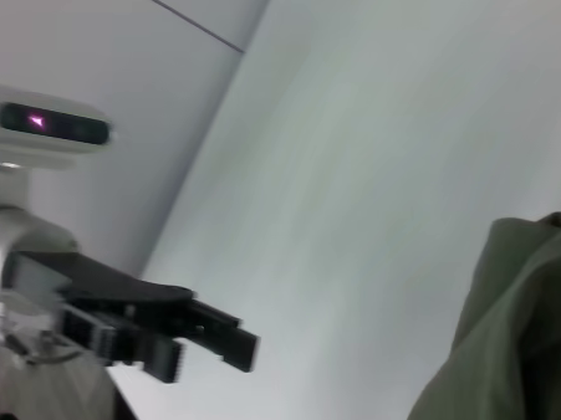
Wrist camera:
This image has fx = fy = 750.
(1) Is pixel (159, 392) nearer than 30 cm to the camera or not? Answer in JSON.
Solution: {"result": false}
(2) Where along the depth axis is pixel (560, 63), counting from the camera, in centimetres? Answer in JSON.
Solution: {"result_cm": 48}
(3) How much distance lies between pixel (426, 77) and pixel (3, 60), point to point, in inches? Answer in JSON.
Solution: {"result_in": 19}
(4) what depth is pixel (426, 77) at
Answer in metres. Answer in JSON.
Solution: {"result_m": 0.59}
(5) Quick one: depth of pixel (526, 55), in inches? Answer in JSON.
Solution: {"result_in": 20}
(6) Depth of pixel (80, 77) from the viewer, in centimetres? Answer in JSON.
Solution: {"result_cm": 85}
